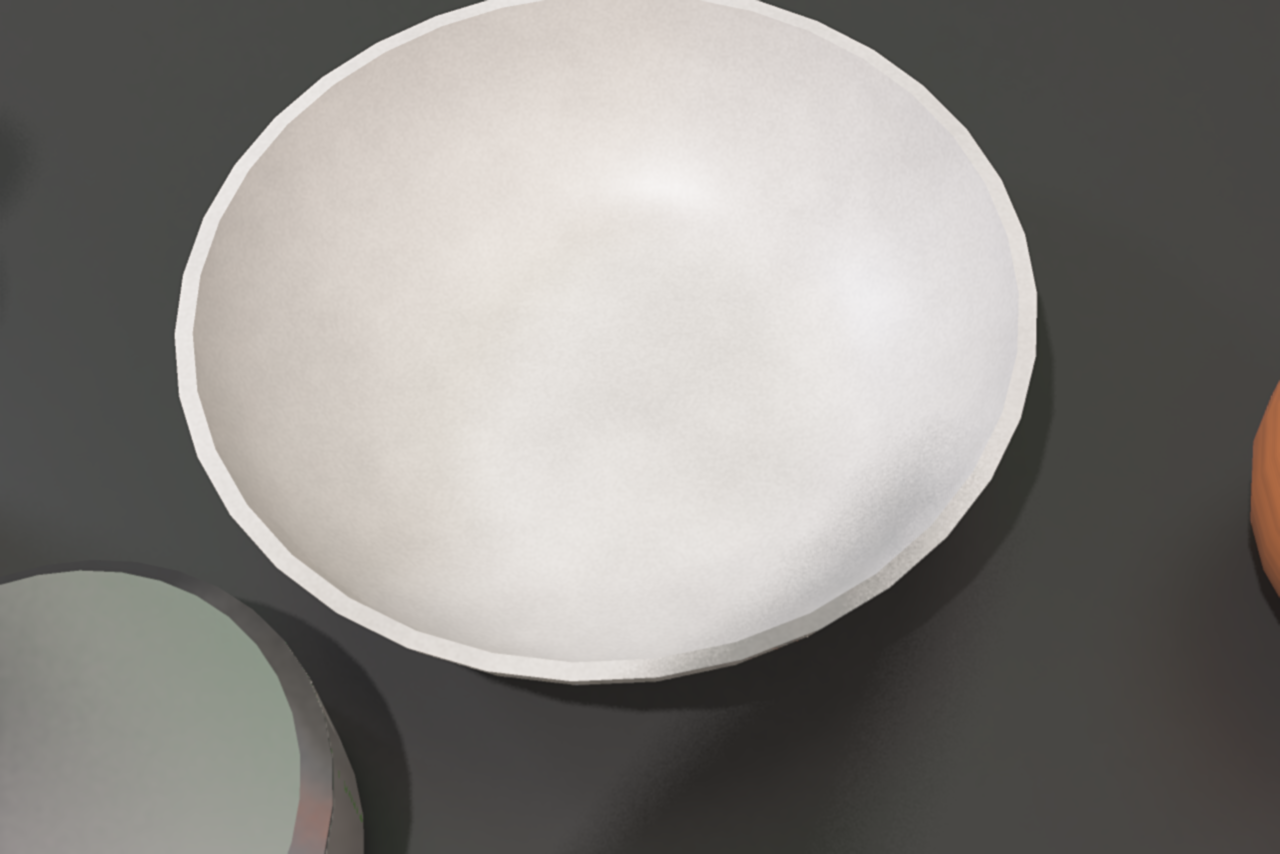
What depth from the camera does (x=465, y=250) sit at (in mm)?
331

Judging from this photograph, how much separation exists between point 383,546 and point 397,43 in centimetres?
9.9

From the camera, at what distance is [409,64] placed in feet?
1.055

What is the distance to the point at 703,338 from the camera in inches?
12.62

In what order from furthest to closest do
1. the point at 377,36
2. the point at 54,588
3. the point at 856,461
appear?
the point at 377,36, the point at 856,461, the point at 54,588

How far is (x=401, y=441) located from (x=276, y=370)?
2.6 centimetres

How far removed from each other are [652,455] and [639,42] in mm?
85

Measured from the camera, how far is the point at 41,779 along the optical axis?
9.63 inches

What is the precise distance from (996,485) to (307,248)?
0.137 metres

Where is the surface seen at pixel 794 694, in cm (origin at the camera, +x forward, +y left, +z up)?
(28.5, -2.7, -4.6)

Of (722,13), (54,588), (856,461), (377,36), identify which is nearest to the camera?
(54,588)

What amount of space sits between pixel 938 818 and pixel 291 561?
0.113m

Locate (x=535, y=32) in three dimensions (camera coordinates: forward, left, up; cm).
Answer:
(32.7, 2.1, 7.8)

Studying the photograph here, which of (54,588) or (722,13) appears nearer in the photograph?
(54,588)

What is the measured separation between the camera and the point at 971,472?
10.42 inches

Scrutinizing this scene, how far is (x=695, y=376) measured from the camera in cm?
31.6

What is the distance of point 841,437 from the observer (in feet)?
0.999

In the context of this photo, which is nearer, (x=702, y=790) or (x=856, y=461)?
(x=702, y=790)

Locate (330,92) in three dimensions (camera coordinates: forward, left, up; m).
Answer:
(0.314, 0.059, 0.063)

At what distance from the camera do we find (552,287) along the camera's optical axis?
0.328 meters

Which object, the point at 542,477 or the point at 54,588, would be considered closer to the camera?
the point at 54,588

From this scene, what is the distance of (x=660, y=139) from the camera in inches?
13.19

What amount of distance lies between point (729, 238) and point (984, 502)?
74 millimetres
